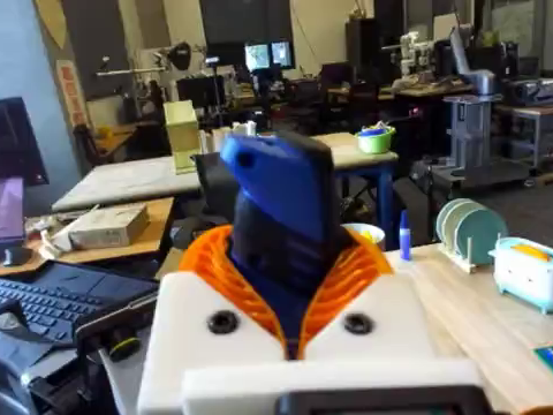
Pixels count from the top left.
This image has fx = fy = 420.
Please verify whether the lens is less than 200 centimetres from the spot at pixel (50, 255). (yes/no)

yes

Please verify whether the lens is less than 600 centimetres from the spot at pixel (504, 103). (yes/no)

yes

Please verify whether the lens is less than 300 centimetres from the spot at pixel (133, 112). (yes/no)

no

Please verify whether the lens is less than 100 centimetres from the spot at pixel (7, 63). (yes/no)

no

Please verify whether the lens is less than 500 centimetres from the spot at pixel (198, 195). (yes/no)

yes

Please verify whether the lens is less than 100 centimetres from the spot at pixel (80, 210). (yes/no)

no

